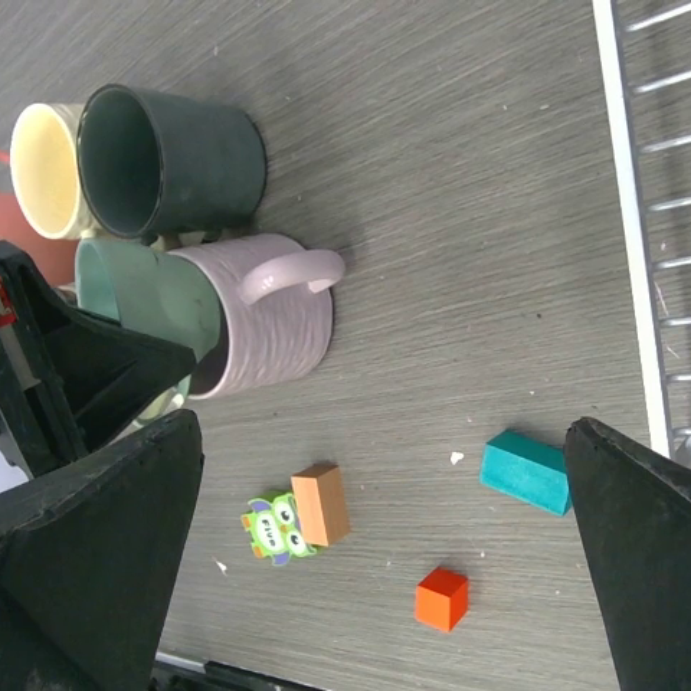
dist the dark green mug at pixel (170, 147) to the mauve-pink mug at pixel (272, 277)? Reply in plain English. The straight-line distance between the dark green mug at pixel (170, 147) and the mauve-pink mug at pixel (272, 277) is 99 mm.
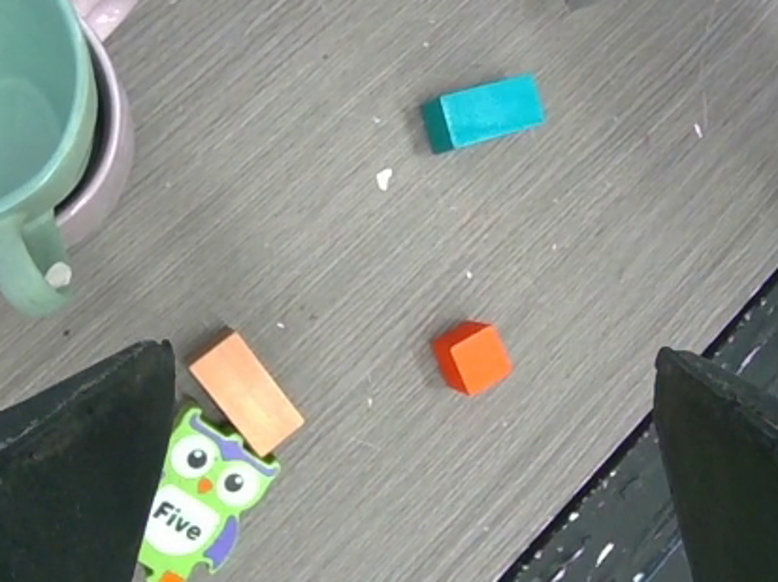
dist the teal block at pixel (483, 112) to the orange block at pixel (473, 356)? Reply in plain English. The straight-line distance between the teal block at pixel (483, 112) and the orange block at pixel (473, 356) is 112 mm.
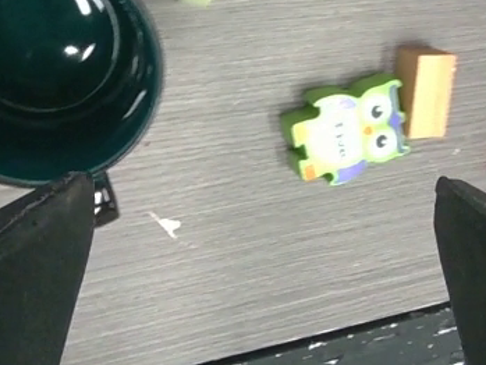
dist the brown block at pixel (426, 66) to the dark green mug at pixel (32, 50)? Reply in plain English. The straight-line distance between the brown block at pixel (426, 66) and the dark green mug at pixel (32, 50) is 209 mm.
